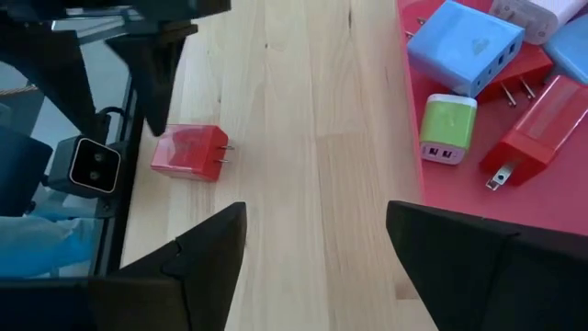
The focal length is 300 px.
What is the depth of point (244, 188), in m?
0.26
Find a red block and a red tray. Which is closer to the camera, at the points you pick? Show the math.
Red block: pixel (190, 148), depth ~ 25.9 cm
Red tray: pixel (544, 203), depth ~ 19.6 cm
Depths: 19.6 < 25.9
Closer to the camera: red tray
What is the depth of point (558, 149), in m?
0.17
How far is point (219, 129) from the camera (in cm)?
26.8
